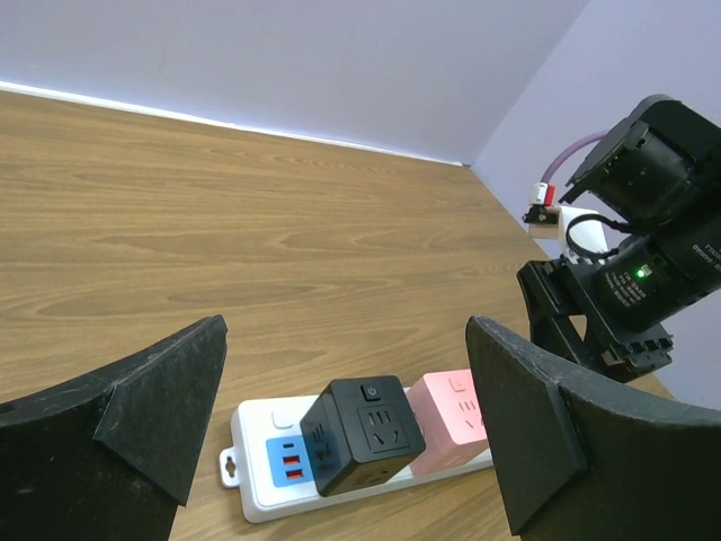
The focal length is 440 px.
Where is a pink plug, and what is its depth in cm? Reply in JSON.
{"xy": [444, 402], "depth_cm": 33.2}
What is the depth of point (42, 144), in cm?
44.8
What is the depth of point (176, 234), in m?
0.45
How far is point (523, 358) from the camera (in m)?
0.10
